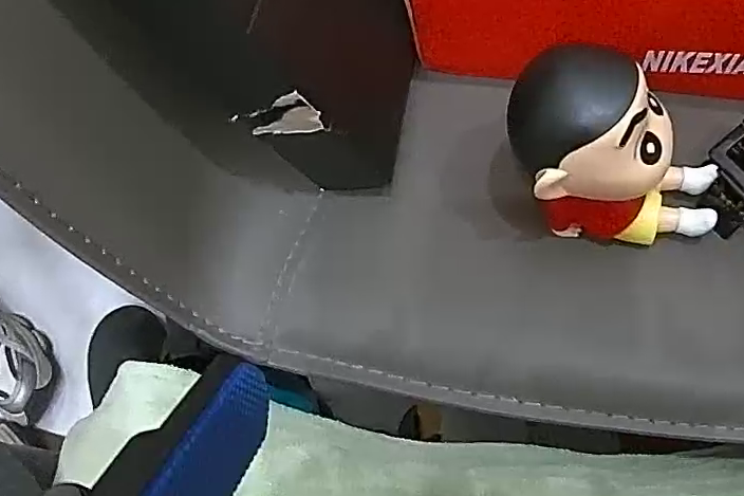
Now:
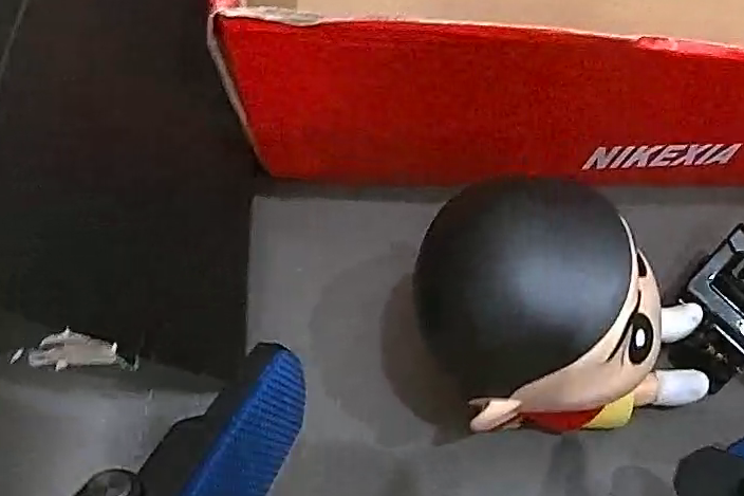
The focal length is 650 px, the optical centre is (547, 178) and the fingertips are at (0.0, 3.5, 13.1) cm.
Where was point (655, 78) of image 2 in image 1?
out of view
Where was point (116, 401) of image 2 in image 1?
[293, 195]
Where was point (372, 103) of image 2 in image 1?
[494, 8]
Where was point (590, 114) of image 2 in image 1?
[641, 23]
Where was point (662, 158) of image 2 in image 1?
[697, 64]
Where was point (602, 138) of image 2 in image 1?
[651, 43]
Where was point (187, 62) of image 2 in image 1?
out of view
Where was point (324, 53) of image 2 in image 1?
out of view
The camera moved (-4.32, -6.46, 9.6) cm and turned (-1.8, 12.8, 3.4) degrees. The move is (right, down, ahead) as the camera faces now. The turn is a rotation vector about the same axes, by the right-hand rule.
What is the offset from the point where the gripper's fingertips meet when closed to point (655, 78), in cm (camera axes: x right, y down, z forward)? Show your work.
Same point in image 1: out of view, so can't triangulate
Estimated depth ≈ 18.4 cm
Right of the camera = (x - centre x) * depth / focal length = (655 - 547) * 18.4 / 650 = 3.1 cm
Down from the camera = (y - centre y) * depth / focal length = (78 - 178) * 18.4 / 650 = -2.8 cm
Offset = (right, down, depth) - fingertips = (3.1, -2.8, 18.4) - (0.0, 3.5, 13.1) = (3.1, -6.3, 5.3) cm
Is that point where the fingertips would close? no
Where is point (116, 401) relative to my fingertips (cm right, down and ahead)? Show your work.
Same point in image 1: (293, 195)
Lens distortion: too large to triangulate
Estimated depth ≈ 17.0 cm
Right of the camera ≈ -14.1 cm
Down from the camera ≈ 7.3 cm
Offset = (right, down, depth) - fingertips = (-14.1, 7.3, 17.0) - (0.0, 3.5, 13.1) = (-14.1, 3.8, 3.9) cm
Is that point where the fingertips would close? no
